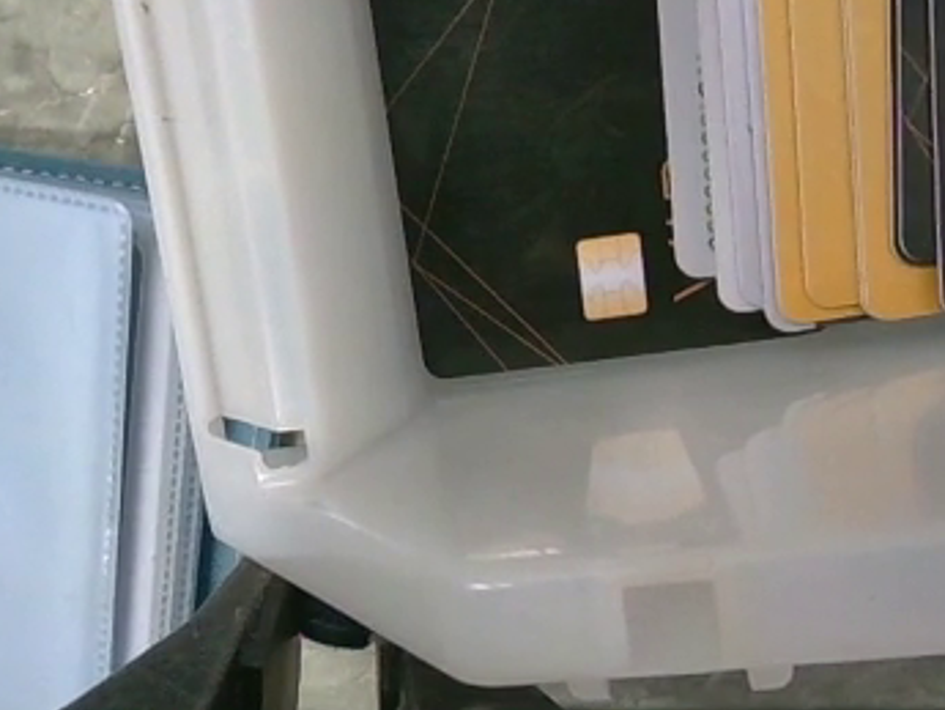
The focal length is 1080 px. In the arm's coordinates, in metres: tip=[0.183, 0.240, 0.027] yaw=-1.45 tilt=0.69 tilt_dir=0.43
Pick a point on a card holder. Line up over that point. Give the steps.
Card holder: pixel (31, 486)
Where the gripper would land: (362, 558)
Error right in the picture ≈ -0.051 m
Error up in the picture ≈ 0.006 m
Picture right, in the arm's axes = (cos(yaw), sin(yaw)) = (cos(-1.45), sin(-1.45)) = (0.121, -0.993)
Picture up, in the arm's axes = (-sin(yaw), cos(yaw)) = (0.993, 0.121)
Move = error right · picture right + error up · picture up = -0.051 · (0.121, -0.993) + 0.006 · (0.993, 0.121) = (0.000, 0.051) m
New position = tip + move = (0.183, 0.240) + (0.000, 0.051) = (0.183, 0.291) m
Distance to move = √(0.000² + 0.051²) = 0.051 m
Lined up before moving (within 0.02 m)? 0.051 ≥ 0.02, so no
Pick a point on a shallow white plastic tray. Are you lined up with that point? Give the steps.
Shallow white plastic tray: pixel (373, 478)
Where the gripper would land: (362, 558)
Error right in the picture ≈ 0.009 m
Error up in the picture ≈ 0.020 m
Picture right, in the arm's axes = (cos(yaw), sin(yaw)) = (cos(-1.45), sin(-1.45)) = (0.121, -0.993)
Picture up, in the arm's axes = (-sin(yaw), cos(yaw)) = (0.993, 0.121)
Move = error right · picture right + error up · picture up = 0.009 · (0.121, -0.993) + 0.020 · (0.993, 0.121) = (0.021, -0.007) m
New position = tip + move = (0.183, 0.240) + (0.021, -0.007) = (0.204, 0.233) m
Distance to move = √(0.021² + (-0.007)²) = 0.022 m
Lined up (within 0.02 m)? 0.022 ≥ 0.02, so no
